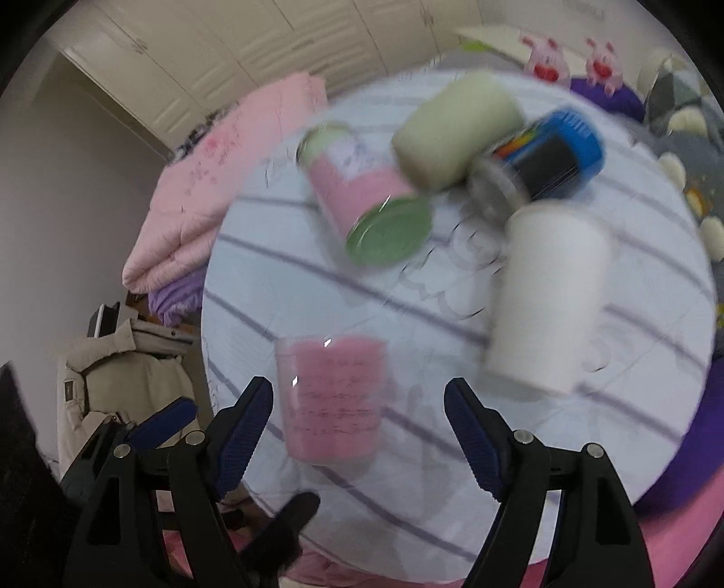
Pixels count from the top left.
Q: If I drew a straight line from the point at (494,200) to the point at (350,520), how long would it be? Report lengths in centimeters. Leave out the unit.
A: 23.7
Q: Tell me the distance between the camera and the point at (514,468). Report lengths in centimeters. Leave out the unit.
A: 6.2
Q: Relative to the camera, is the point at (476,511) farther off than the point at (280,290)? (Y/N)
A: N
